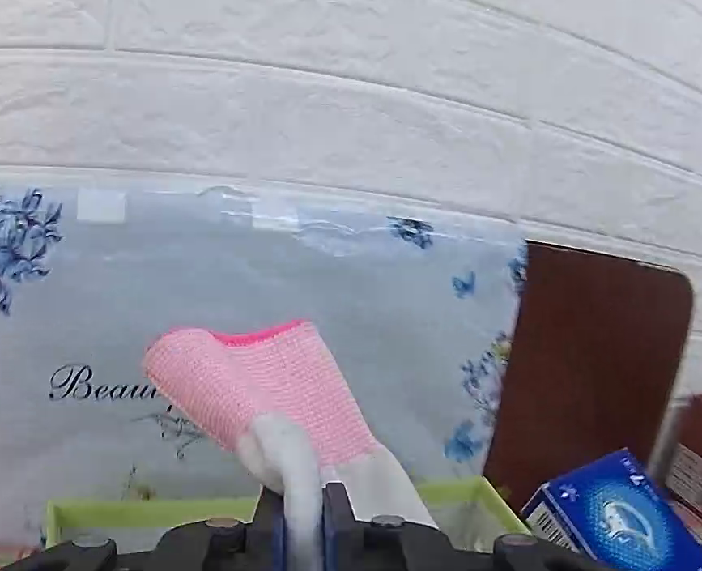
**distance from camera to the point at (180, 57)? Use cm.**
Maybe 33.9 cm.

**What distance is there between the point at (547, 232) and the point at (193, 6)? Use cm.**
Best guess: 29.9 cm.

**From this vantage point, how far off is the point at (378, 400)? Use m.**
I'd estimate 0.412 m.

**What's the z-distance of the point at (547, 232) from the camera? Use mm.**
447 mm, roughly.

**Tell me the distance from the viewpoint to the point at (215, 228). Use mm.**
It's about 351 mm away.

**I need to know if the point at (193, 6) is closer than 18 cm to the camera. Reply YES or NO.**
NO.

